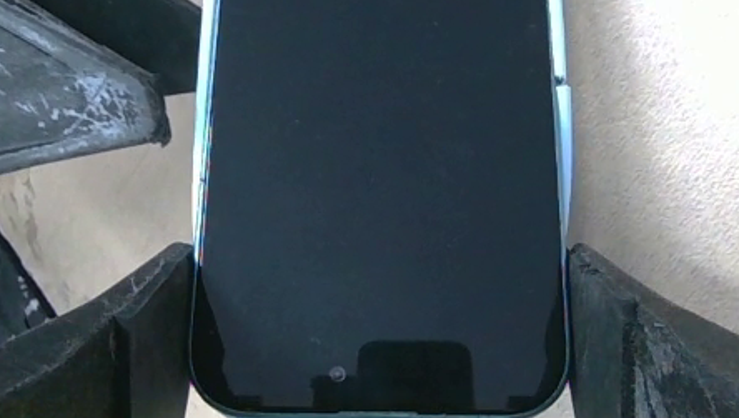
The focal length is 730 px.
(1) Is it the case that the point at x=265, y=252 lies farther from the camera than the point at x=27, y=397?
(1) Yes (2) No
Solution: (1) Yes
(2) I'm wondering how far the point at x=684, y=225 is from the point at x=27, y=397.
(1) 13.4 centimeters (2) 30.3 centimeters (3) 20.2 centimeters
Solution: (1) 13.4 centimeters
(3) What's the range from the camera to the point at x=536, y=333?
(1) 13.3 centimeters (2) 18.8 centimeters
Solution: (1) 13.3 centimeters
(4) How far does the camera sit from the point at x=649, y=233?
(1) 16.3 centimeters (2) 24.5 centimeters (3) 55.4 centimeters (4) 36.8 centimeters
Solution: (1) 16.3 centimeters
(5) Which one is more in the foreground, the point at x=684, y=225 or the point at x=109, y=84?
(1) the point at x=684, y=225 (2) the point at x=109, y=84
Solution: (2) the point at x=109, y=84
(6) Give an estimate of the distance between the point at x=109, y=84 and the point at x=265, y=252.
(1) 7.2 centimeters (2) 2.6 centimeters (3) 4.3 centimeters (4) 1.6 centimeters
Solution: (3) 4.3 centimeters
